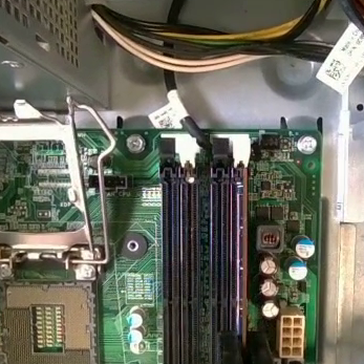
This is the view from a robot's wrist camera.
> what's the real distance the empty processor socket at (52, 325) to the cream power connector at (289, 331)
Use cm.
~10.2 cm
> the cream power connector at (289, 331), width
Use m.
About 0.012 m.
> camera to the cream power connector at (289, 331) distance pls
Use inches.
Maybe 6.7 in.
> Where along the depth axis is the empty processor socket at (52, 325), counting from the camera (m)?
Close to 0.180 m.
